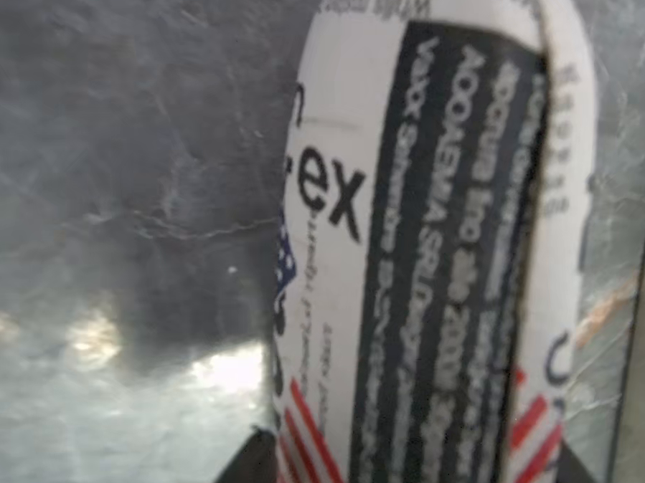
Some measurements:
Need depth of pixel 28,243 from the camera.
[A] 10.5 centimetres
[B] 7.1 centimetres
[A] 10.5 centimetres
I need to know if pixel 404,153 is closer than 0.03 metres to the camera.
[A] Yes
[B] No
[B] No
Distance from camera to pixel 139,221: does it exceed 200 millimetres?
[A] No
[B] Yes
[A] No
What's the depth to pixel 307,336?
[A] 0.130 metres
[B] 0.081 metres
[B] 0.081 metres
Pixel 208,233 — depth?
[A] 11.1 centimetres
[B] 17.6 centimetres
[A] 11.1 centimetres
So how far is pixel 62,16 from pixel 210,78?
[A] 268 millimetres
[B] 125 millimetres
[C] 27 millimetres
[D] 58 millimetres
[C] 27 millimetres
